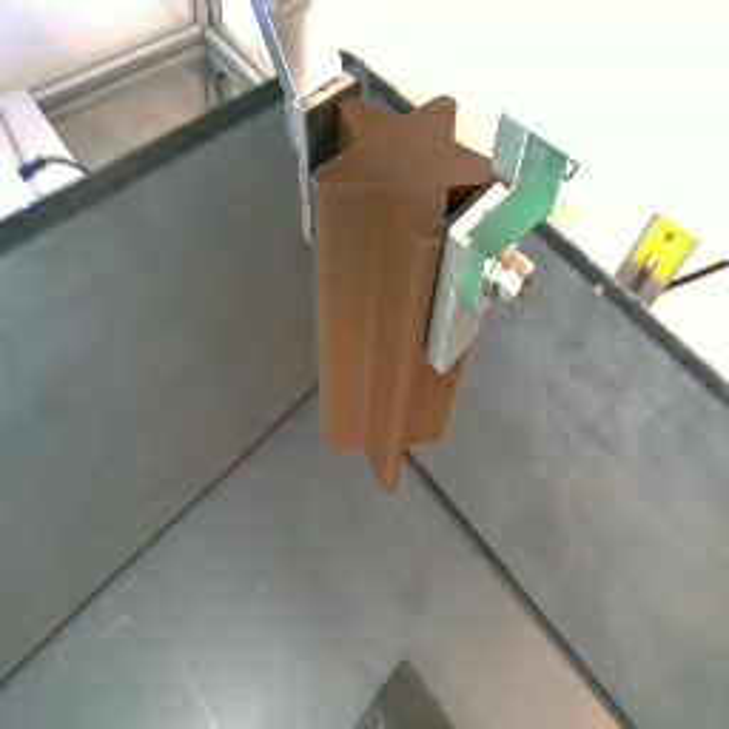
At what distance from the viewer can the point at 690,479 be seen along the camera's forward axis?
356 millimetres

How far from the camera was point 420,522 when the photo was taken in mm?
438

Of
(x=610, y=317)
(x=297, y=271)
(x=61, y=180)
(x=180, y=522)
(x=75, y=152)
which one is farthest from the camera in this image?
(x=75, y=152)

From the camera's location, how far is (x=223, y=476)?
17.19 inches

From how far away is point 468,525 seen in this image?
44.1 cm

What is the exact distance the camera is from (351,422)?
0.586 feet

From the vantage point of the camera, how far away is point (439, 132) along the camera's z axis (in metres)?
0.14

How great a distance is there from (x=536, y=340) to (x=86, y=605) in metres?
0.43

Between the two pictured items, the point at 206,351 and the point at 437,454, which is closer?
the point at 206,351

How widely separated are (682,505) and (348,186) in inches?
14.82

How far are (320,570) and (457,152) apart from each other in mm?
340

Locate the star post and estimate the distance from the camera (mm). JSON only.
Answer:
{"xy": [385, 300], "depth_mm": 135}

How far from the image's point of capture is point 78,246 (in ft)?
1.13

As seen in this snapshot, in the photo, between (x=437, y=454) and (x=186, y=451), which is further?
(x=437, y=454)

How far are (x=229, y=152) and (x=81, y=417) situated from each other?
0.694 feet

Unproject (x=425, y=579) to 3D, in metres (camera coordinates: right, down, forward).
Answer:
(0.065, 0.148, 0.415)

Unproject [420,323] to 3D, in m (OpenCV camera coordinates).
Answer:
(0.018, -0.009, 0.126)

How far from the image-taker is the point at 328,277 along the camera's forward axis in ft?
0.44
